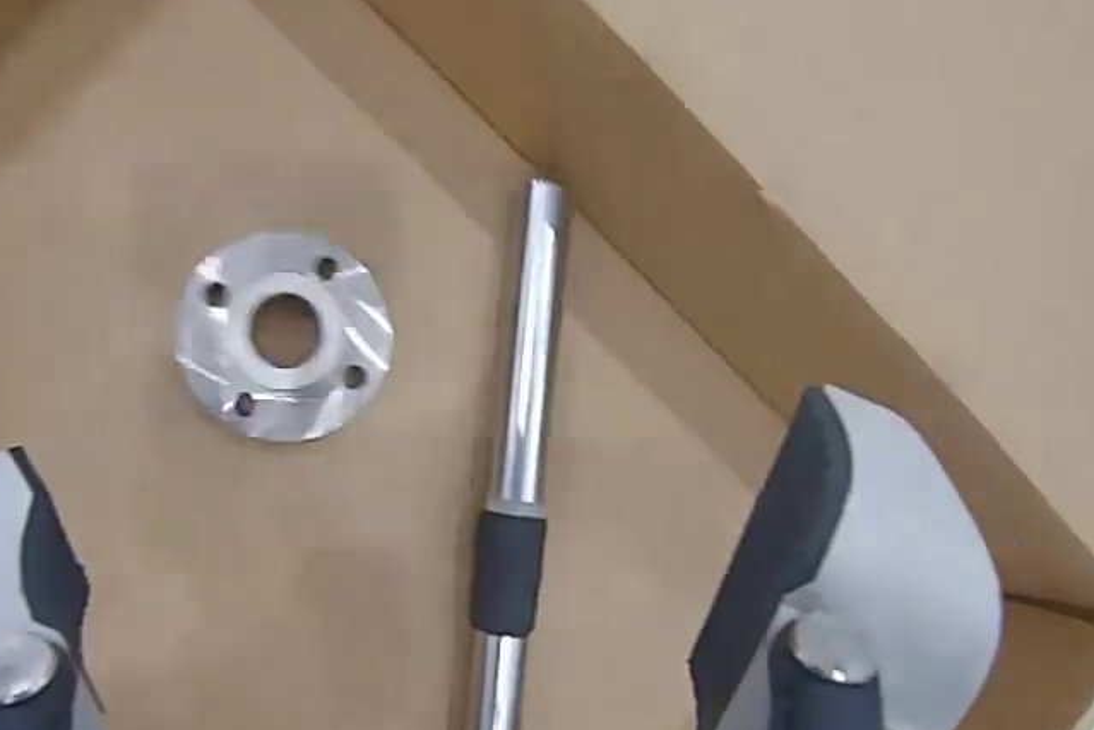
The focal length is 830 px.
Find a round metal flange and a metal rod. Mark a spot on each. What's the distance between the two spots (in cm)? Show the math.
Round metal flange: pixel (286, 403), depth ≈ 22.2 cm
Metal rod: pixel (523, 454), depth ≈ 22.8 cm
Offset in the image plane ≈ 6.6 cm
Depth offset = 22.8 - 22.2 = 0.6 cm
Distance = sqrt(offset in the image plane^2 + depth offset^2) = sqrt(6.6^2 + 0.6^2) = 6.6 cm
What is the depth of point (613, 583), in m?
0.242
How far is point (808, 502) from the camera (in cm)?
9.0
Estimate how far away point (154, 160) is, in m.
0.228
